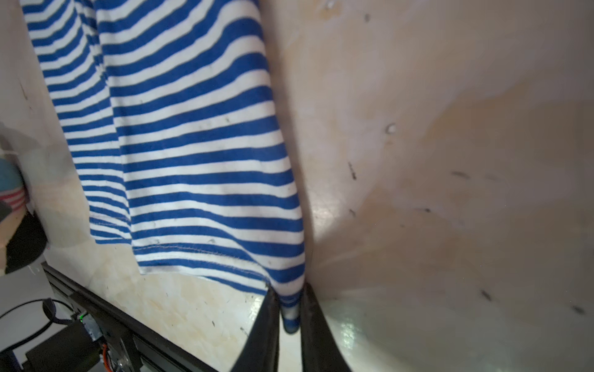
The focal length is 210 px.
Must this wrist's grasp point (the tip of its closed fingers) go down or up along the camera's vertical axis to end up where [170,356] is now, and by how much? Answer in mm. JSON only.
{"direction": "down", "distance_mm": 116}

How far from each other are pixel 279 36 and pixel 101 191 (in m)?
0.175

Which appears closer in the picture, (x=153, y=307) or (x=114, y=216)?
(x=114, y=216)

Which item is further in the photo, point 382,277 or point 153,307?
point 153,307

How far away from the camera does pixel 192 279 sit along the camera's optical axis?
0.474 ft

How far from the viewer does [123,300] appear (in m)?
0.237

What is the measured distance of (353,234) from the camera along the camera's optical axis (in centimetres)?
7.7

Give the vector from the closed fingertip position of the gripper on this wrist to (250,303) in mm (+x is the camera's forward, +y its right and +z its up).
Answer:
(25, -21, -17)

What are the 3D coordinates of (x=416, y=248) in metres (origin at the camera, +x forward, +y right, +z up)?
(0.068, 0.041, -0.021)

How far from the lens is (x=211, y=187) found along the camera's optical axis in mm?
95

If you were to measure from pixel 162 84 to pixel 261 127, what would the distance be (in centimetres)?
5.1

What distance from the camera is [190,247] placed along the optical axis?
0.119m

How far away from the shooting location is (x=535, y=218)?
0.170 feet

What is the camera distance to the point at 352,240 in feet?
0.255

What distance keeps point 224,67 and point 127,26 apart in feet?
0.189

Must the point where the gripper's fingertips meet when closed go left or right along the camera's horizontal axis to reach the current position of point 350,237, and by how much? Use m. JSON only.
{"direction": "right", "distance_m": 0.024}

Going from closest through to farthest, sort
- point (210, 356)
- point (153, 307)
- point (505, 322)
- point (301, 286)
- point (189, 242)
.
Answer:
1. point (505, 322)
2. point (301, 286)
3. point (189, 242)
4. point (210, 356)
5. point (153, 307)

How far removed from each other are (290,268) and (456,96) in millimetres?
77

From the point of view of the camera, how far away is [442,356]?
0.237ft

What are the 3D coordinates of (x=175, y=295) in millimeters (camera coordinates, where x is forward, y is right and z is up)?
(166, -91, -87)

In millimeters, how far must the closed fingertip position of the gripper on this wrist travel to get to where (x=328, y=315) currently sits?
19

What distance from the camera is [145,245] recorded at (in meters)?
0.136

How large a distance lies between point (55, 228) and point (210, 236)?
1.248 ft

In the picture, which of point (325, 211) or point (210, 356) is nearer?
point (325, 211)

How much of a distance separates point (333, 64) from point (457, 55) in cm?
3.2

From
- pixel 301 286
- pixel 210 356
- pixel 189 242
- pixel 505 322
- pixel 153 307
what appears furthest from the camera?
pixel 153 307

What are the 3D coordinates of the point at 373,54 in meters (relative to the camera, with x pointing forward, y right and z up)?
(0.060, 0.024, 0.033)
